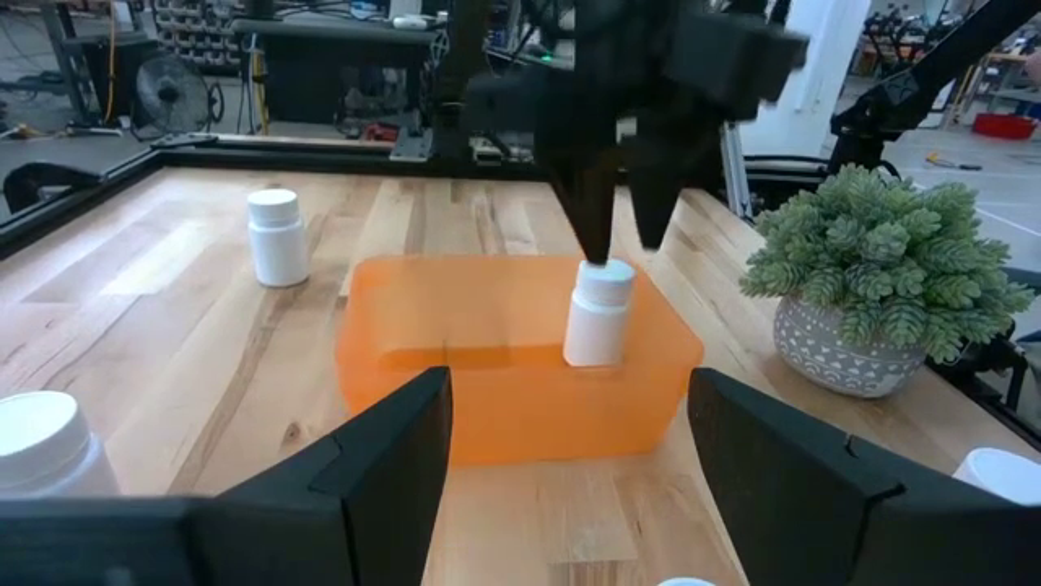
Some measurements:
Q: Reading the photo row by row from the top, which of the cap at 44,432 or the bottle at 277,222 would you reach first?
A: the bottle
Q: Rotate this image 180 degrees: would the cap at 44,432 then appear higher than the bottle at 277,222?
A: yes
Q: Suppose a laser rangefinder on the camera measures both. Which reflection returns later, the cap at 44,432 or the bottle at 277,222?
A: the bottle
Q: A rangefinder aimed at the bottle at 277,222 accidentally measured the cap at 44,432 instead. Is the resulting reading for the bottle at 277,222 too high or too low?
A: too low
